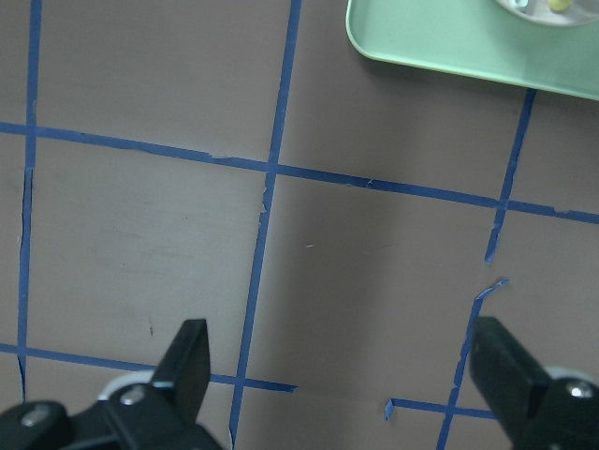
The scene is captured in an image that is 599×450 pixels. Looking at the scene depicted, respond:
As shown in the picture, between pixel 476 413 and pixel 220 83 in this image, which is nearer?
pixel 220 83

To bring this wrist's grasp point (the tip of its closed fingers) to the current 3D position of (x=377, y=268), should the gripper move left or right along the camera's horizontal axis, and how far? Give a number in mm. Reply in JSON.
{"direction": "right", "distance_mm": 62}

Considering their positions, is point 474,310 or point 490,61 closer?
point 490,61

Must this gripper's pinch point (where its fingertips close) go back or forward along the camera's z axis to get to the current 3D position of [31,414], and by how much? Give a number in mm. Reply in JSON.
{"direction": "back", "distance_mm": 68}

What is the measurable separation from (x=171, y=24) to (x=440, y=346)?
42.1 cm

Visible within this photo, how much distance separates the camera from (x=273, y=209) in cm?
43.9

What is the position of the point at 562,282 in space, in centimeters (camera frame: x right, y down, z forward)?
(26.9, 6.2, 46.0)

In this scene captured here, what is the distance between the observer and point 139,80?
0.41 metres

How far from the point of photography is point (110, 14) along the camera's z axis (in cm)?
40.3

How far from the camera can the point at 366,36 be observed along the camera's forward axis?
0.41 meters

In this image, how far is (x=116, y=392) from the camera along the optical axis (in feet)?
0.33

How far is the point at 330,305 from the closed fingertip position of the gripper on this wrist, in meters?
0.30

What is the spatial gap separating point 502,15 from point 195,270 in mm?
384

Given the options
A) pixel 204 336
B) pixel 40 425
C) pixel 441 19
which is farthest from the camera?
pixel 441 19

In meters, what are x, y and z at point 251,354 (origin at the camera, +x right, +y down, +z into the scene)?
(-0.060, 0.141, 0.469)

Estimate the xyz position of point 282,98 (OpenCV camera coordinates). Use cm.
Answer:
(-2.4, -11.9, 41.9)

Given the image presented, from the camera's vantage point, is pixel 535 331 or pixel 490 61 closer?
pixel 490 61

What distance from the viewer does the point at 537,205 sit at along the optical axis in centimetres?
44.4

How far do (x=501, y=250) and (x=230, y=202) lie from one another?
281 mm

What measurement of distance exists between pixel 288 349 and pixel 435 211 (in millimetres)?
211

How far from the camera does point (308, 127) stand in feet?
1.40

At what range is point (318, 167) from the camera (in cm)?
43.3

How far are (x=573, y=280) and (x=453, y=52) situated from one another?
26.7 centimetres

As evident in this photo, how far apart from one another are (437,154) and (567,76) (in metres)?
0.14

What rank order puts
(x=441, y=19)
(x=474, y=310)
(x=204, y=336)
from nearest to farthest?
(x=204, y=336) < (x=441, y=19) < (x=474, y=310)

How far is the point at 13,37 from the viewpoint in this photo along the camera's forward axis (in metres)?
0.41

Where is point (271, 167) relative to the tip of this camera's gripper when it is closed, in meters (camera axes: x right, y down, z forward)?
(-0.046, -0.094, 0.272)
